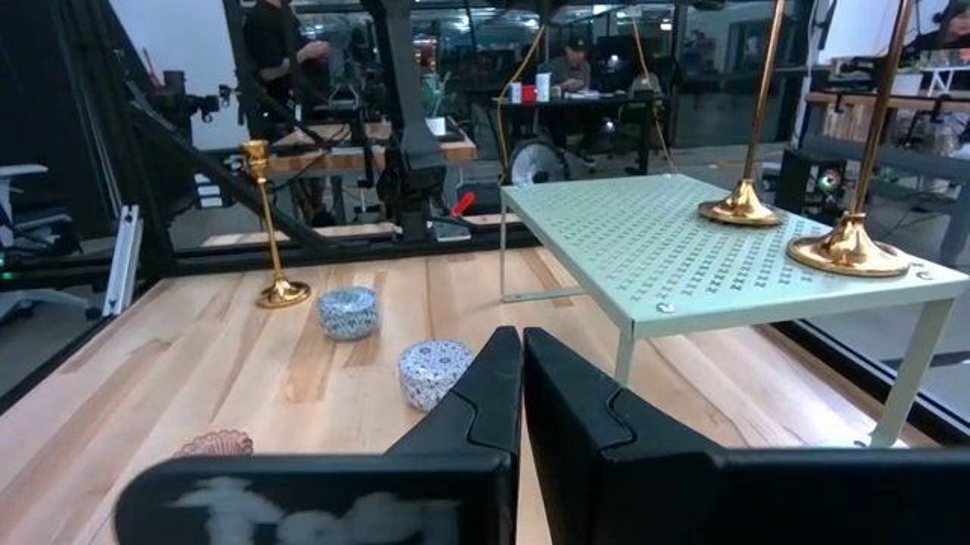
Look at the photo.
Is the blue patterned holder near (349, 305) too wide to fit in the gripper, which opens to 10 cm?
no

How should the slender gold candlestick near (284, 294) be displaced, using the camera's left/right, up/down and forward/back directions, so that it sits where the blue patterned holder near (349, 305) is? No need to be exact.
right: 11 cm, down: 1 cm and back: 11 cm

